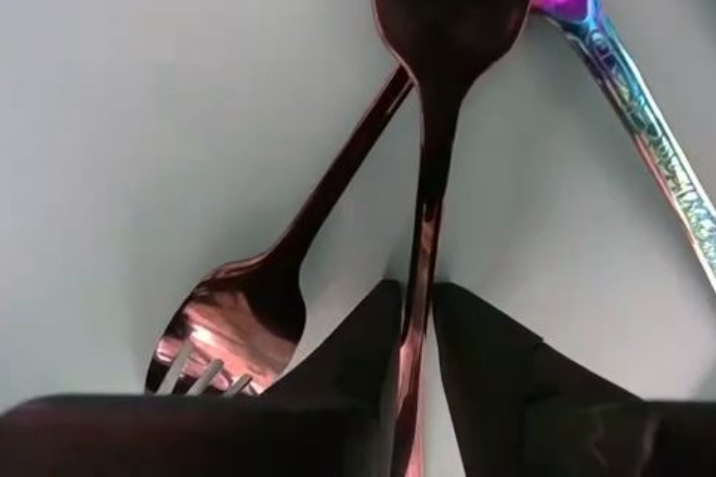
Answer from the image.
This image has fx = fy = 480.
Input: Looking through the gripper camera, what's the vertical distance between the gripper's aim line and the dark utensil at (430, 76)? Answer in cm. Answer in JSON. Positive means up.
Output: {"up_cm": 4.9}
